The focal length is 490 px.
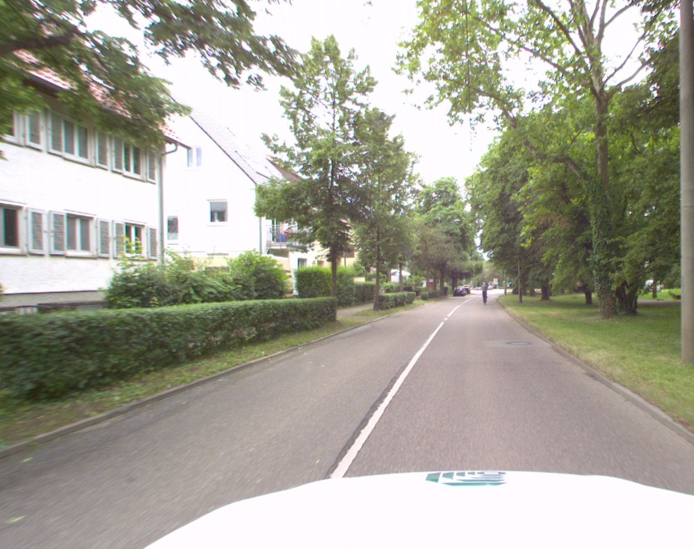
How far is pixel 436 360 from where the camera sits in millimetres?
10152

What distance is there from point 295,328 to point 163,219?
7.91m

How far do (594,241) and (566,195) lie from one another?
3809 mm

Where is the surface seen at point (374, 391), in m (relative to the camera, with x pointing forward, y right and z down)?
(7.40, 0.46, 1.71)

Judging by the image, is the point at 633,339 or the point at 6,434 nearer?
the point at 6,434

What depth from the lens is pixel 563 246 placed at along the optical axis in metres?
19.8

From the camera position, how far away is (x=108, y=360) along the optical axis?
26.2ft

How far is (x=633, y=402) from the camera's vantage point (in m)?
5.64

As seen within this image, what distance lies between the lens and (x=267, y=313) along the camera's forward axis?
13487mm

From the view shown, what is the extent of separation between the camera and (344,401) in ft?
22.5

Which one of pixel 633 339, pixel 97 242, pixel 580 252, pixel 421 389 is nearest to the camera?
pixel 421 389

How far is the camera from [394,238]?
1165 inches

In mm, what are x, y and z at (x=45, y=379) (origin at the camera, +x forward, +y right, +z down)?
(6872, -3465, 1250)

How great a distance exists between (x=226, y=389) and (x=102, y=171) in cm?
1221

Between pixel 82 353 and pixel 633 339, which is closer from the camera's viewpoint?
pixel 82 353

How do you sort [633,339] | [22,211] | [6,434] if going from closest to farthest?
[6,434]
[633,339]
[22,211]

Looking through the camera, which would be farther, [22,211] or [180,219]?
[180,219]

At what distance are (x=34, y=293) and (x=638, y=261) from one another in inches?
639

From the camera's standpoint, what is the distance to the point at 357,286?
122 ft

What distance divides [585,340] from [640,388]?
558 cm

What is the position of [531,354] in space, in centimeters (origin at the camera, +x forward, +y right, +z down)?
(1035, 414, 177)

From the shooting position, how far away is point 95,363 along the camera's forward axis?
25.2 ft

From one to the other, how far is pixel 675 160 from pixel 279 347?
10091 mm
